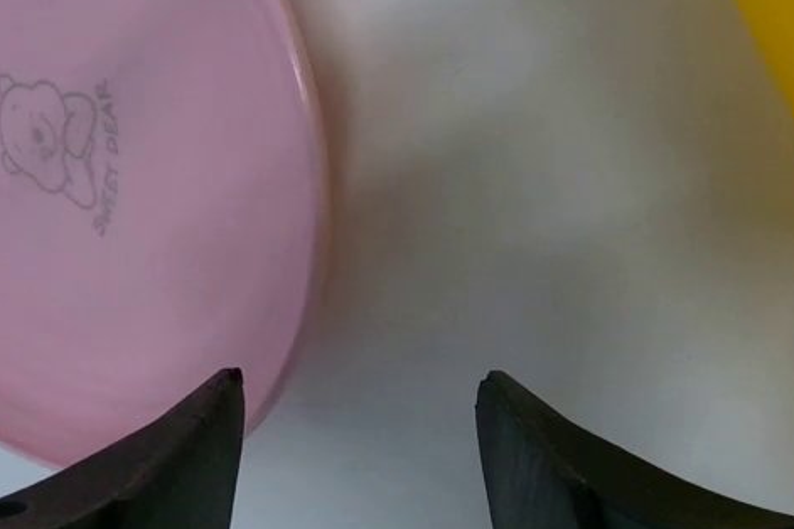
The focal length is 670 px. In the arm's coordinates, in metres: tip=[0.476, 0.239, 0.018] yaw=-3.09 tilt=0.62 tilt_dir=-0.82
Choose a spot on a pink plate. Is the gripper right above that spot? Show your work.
Pink plate: at (59, 162)
Going straight down, the gripper lands at: (405, 334)
Gap right in the picture ≈ -0.103 m
Gap up in the picture ≈ 0.037 m
Picture right, in the arm's axes = (cos(yaw), sin(yaw)) = (cos(-3.09), sin(-3.09)) = (-0.999, -0.052)
Picture up, in the arm's axes = (-sin(yaw), cos(yaw)) = (0.052, -0.999)
Move = gap right · picture right + gap up · picture up = -0.103 · (-0.999, -0.052) + 0.037 · (0.052, -0.999) = (0.105, -0.032) m
Target = tip + move = (0.476, 0.239) + (0.105, -0.032) = (0.581, 0.207) m
Distance to move = √(0.105² + (-0.032)²) = 0.110 m
Lined up (within 0.02 m)? 0.110 ≥ 0.02, so no
